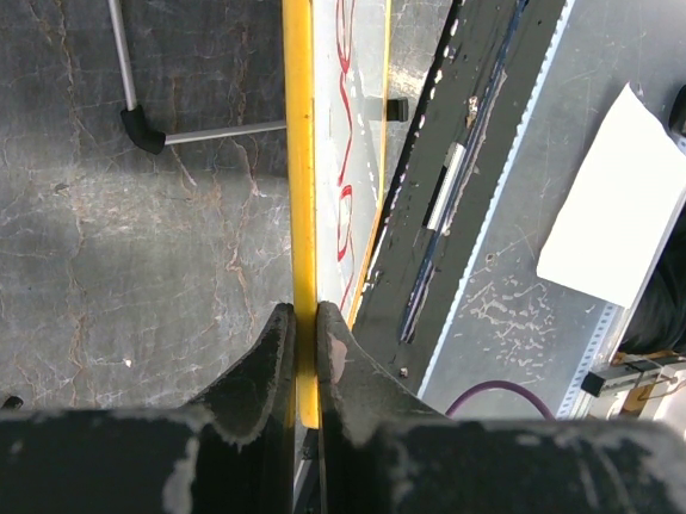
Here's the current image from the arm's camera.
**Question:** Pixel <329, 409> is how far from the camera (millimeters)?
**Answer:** 77 mm.

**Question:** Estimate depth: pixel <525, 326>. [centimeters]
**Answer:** 58.1 cm.

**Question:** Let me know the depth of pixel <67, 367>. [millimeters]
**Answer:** 267 mm.

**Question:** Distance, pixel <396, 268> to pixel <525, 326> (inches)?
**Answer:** 9.6 in.

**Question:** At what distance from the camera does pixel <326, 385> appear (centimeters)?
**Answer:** 8.9 cm.

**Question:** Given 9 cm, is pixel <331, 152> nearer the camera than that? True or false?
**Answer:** False.

